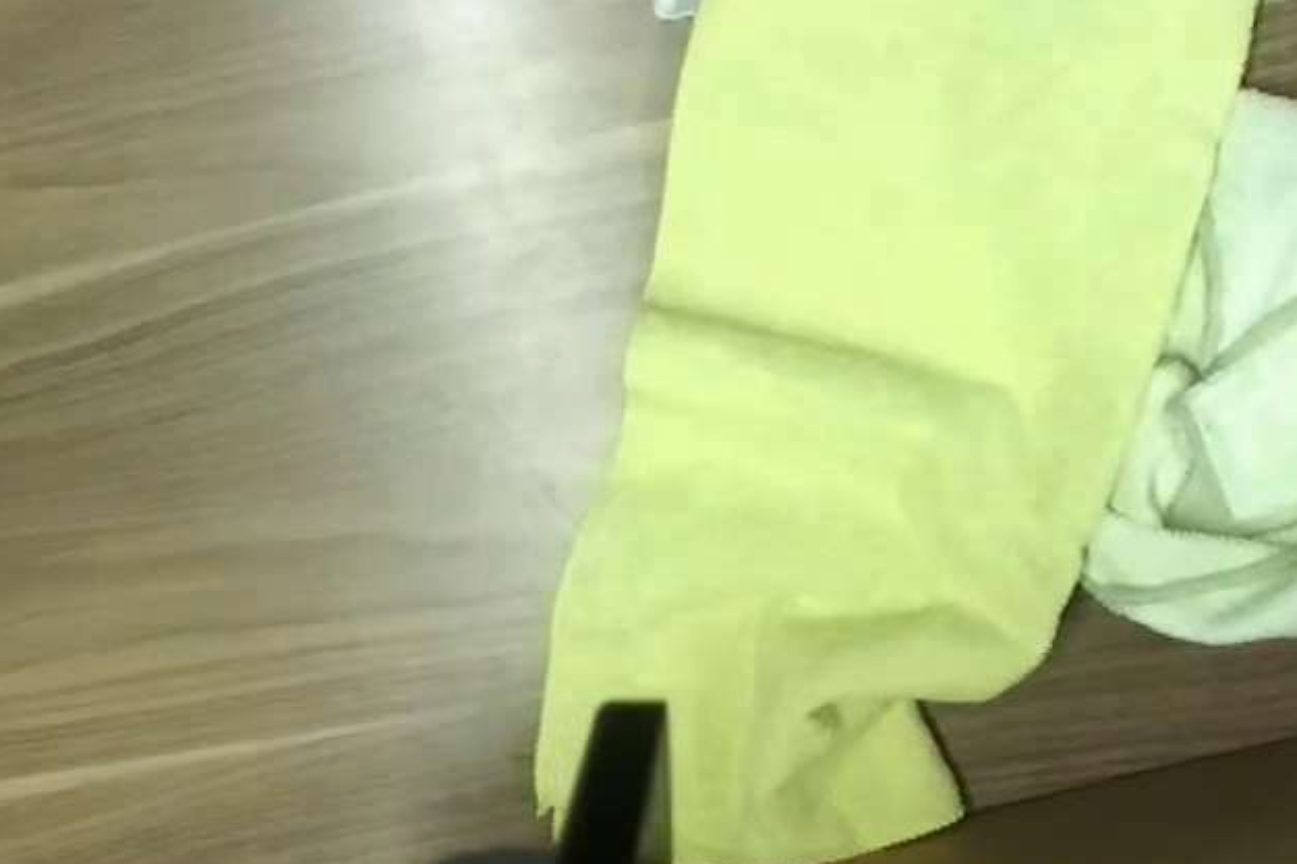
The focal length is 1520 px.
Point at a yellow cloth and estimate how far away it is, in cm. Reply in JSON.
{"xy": [966, 50], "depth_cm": 44.4}
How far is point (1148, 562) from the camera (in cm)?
47.5
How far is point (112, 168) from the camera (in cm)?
49.7
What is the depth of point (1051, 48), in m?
0.440
